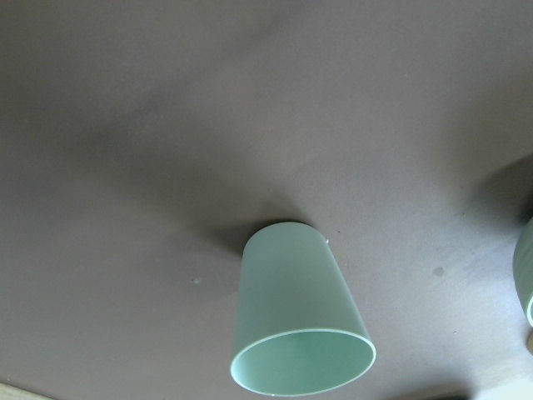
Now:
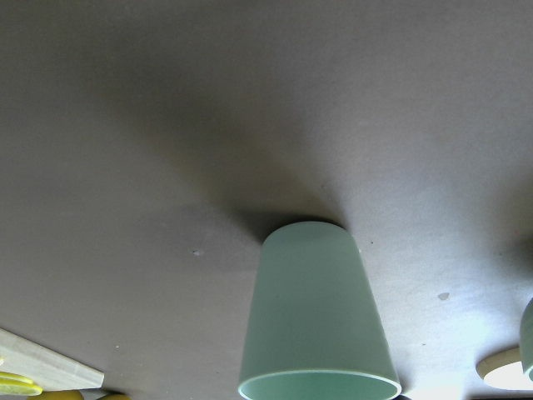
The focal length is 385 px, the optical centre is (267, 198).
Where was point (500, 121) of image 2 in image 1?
[380, 93]
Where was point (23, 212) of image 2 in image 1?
[47, 277]
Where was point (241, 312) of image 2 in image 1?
hidden
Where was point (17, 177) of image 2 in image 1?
[34, 246]
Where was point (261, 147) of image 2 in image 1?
[204, 170]
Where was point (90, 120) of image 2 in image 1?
[71, 183]
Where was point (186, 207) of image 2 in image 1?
[170, 239]
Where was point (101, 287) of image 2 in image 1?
[130, 337]
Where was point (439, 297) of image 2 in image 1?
[435, 273]
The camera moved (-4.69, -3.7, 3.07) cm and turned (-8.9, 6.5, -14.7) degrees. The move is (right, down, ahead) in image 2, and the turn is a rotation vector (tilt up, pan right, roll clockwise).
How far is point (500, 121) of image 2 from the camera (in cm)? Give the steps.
Match in image 1: (380, 93)
Lens distortion: small
Without the rotation = (380, 93) rotated by (8.9, -6.5, 14.7) degrees = (369, 58)
Parallax in x = 369 - 500 = -131 px
Pixels from centre = 369 - 267 = 102 px
Depth = (focal length * move right - pixels from centre * move ahead) / parallax = (385 * (-4.69) - 102 * 3.07) / (-131) = (-1805.65 - 313.14) / (-131) = -2118.79 / (-131) = 16.2 cm
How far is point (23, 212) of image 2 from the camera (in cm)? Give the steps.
Match in image 1: (47, 277)
Lens distortion: small
Without the rotation = (47, 277) rotated by (8.9, -6.5, 14.7) degrees = (-19, 153)
Parallax in y = 153 - 212 = -59 px
Pixels from centre = 153 - 198 = -45 px
Depth = (focal length * move down - pixels from centre * move ahead) / parallax = (385 * (-3.7) - (-45) * 3.07) / (-59) = (-1424.5 - (-138.15)) / (-59) = -1286.35 / (-59) = 21.8 cm
